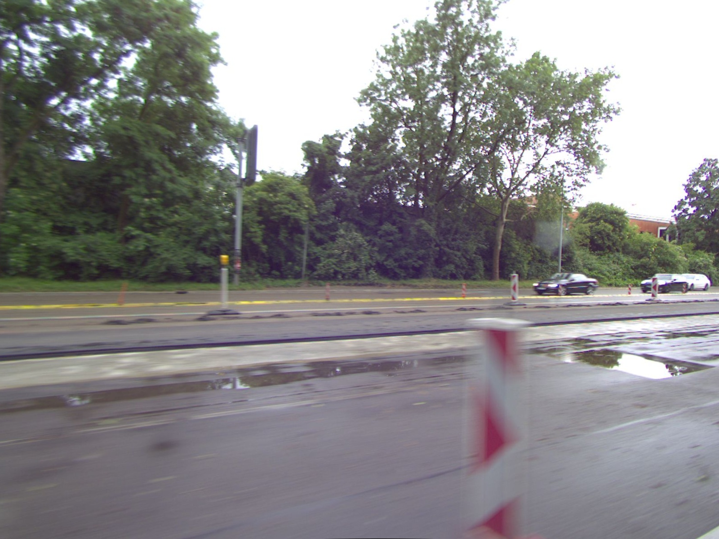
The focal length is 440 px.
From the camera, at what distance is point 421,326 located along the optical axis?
417 inches

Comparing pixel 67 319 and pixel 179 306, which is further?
pixel 179 306

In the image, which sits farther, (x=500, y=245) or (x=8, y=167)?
(x=500, y=245)

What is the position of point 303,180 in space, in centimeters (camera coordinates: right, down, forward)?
(-359, -554, 2886)

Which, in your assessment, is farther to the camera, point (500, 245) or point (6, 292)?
point (500, 245)

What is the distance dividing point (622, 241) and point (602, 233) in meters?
3.92

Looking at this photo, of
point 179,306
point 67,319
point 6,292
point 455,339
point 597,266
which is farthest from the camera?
point 597,266

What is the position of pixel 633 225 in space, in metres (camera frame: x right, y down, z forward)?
(30.36, -4.68, 47.48)

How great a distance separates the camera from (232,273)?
899 inches

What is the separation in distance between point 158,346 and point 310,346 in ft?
8.52

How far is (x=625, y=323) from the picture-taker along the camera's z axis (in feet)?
42.1

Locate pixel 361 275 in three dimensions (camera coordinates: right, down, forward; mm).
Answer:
(180, 369, 27033)

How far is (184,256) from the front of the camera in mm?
21767

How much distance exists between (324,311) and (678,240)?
176 feet

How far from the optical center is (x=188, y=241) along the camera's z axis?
22.5m

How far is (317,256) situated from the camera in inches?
1026

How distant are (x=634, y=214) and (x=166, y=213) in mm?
55589

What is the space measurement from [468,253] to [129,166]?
2227 centimetres

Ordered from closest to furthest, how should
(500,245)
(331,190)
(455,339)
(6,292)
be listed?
1. (455,339)
2. (6,292)
3. (331,190)
4. (500,245)

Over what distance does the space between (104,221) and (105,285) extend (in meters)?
4.63

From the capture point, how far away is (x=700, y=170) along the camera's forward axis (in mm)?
52808

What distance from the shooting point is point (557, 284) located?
2421cm

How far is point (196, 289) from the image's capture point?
21.0 meters
